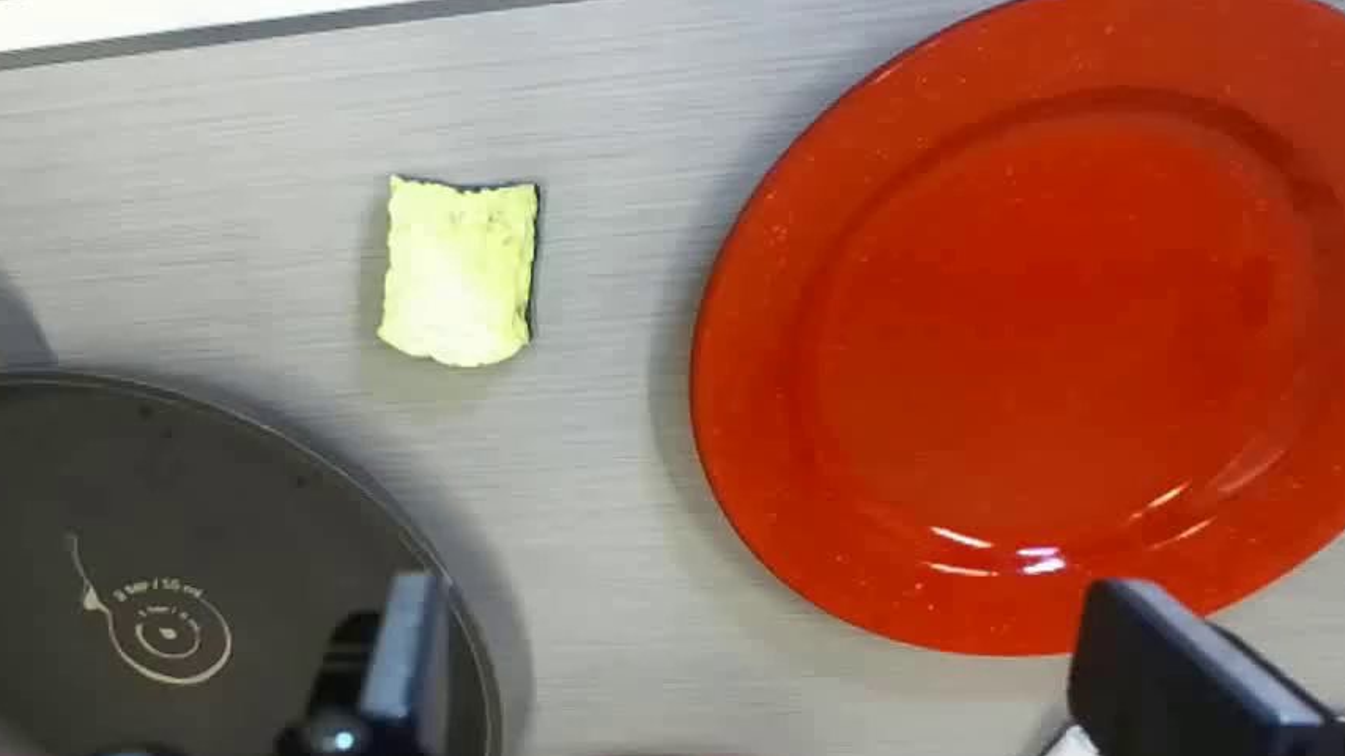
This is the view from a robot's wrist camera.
**Question:** Which vertical rule-of-thirds line is the sponge farther from: left or right?
**Answer:** right

**Question:** If this photo were mirrored side-to-side, on which side of centre would the sponge be: left or right?
**Answer:** right

